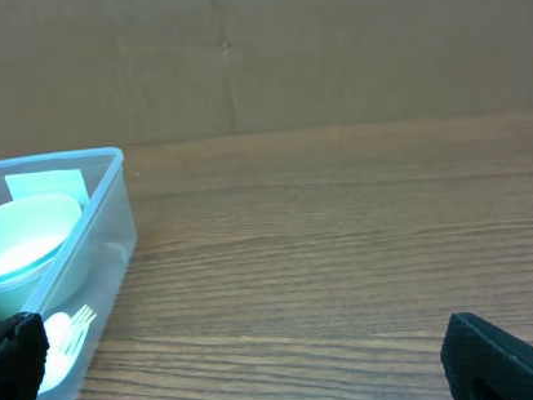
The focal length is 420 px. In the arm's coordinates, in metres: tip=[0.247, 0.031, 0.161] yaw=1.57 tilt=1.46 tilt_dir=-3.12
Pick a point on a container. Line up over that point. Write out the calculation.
Container: pixel (109, 232)
Going straight down, the gripper lands: below the image
Error right in the image ≈ -0.129 m
Error up in the image ≈ 0.214 m
Image right, in the arm's axes = (cos(yaw), sin(yaw)) = (cos(1.57), sin(1.57)) = (0.001, 1.000)
Image up, in the arm's axes = (-sin(yaw), cos(yaw)) = (-1.000, 0.001)
Move = error right * image right + error up * image up = -0.129 * (0.001, 1.000) + 0.214 * (-1.000, 0.001) = (-0.214, -0.129) m
Goal = tip + move = (0.247, 0.031) + (-0.214, -0.129) = (0.033, -0.098) m
Length of the move = sqrt((-0.214)^2 + (-0.129)^2) = 0.250 m
Already lined up (within 0.02 m)? 0.250 >= 0.02, so no
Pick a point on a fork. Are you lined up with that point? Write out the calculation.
Fork: pixel (72, 327)
Going straight down, the gripper lands: below the image
Error right in the image ≈ -0.131 m
Error up in the image ≈ 0.124 m
Image right, in the arm's axes = (cos(yaw), sin(yaw)) = (cos(1.57), sin(1.57)) = (0.001, 1.000)
Image up, in the arm's axes = (-sin(yaw), cos(yaw)) = (-1.000, 0.001)
Move = error right * image right + error up * image up = -0.131 * (0.001, 1.000) + 0.124 * (-1.000, 0.001) = (-0.124, -0.131) m
Goal = tip + move = (0.247, 0.031) + (-0.124, -0.131) = (0.123, -0.100) m
Length of the move = sqrt((-0.124)^2 + (-0.131)^2) = 0.180 m
Lined up (within 0.02 m)? 0.180 >= 0.02, so no
